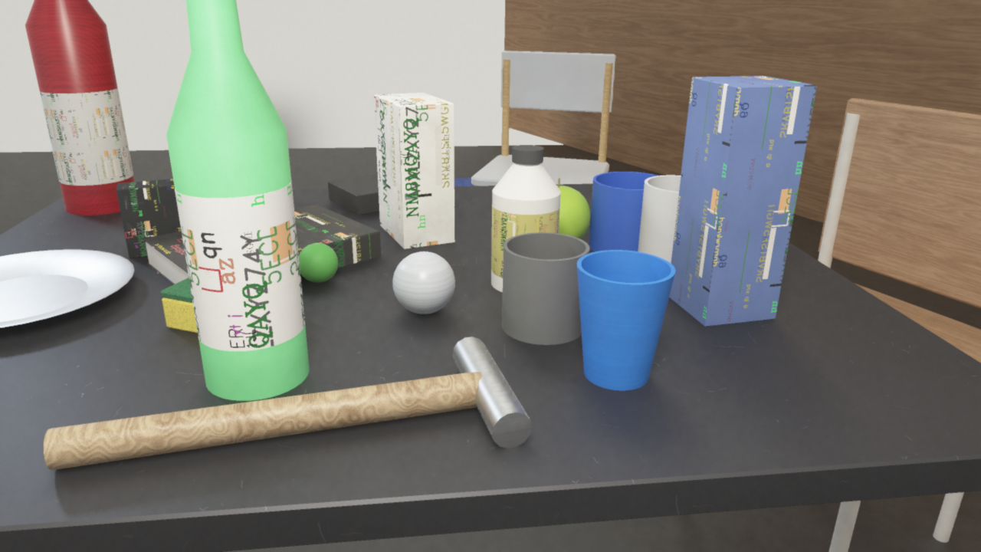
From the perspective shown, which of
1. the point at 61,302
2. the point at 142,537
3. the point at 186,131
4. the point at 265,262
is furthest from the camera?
the point at 61,302

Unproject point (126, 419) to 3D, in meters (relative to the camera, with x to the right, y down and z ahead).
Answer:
(-0.226, 0.089, 0.436)

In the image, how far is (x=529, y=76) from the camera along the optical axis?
2.623 metres

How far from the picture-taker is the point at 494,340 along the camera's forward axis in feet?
1.964

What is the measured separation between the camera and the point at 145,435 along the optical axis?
1.411 ft

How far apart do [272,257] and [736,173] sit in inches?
14.62

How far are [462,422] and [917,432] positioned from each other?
310mm

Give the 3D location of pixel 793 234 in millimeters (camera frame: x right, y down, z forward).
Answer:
(1443, -195, 3343)

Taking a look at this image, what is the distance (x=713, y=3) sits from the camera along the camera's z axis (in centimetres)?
387.9

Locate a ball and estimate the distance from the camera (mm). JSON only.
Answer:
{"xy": [318, 262], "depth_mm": 690}

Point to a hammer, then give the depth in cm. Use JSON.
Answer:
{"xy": [301, 415], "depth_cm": 45.4}

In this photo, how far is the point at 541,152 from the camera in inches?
25.97

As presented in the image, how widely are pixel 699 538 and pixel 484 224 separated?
3.072ft

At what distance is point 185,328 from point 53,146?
1.521 ft

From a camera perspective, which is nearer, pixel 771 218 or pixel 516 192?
pixel 771 218

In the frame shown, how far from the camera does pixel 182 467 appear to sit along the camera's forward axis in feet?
1.422

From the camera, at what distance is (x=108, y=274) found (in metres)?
0.698

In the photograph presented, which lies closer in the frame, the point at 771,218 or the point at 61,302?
the point at 771,218

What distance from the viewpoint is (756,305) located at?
0.633 m
